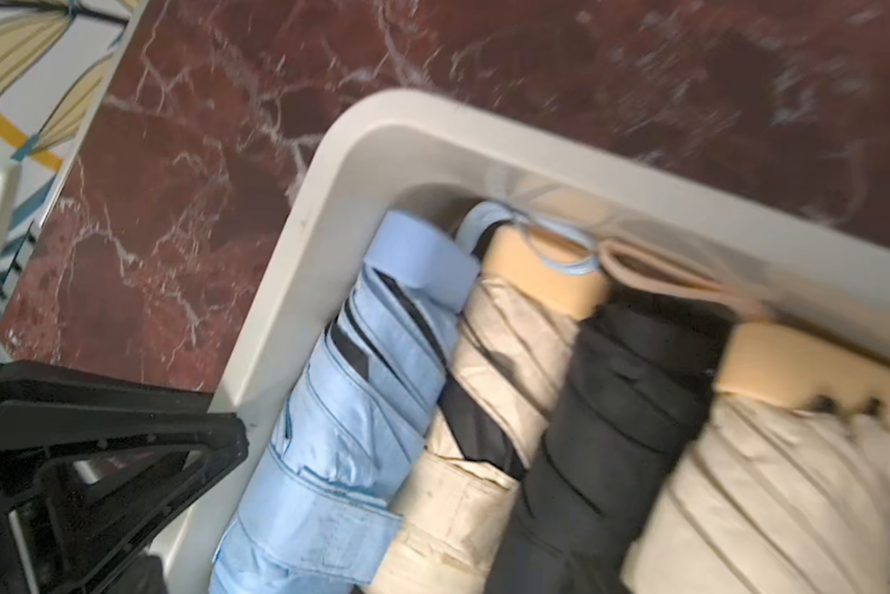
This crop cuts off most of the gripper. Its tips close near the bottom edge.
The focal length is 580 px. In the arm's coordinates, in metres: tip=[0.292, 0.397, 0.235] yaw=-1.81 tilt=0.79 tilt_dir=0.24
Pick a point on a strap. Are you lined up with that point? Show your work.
Strap: pixel (324, 528)
Spot straight below the gripper: (523, 479)
Offset right in the image ≈ -0.067 m
Offset up in the image ≈ -0.016 m
Image right, in the arm's axes = (cos(yaw), sin(yaw)) = (cos(-1.81), sin(-1.81)) = (-0.237, -0.972)
Image up, in the arm's axes = (-sin(yaw), cos(yaw)) = (0.972, -0.237)
Move = offset right * image right + offset up * image up = -0.067 * (-0.237, -0.972) + (-0.016) * (0.972, -0.237) = (0.000, 0.069) m
Target = tip + move = (0.292, 0.397) + (0.000, 0.069) = (0.292, 0.466) m
Length of the move = sqrt(0.000^2 + 0.069^2) = 0.069 m
Lined up (within 0.02 m)? 0.069 >= 0.02, so no
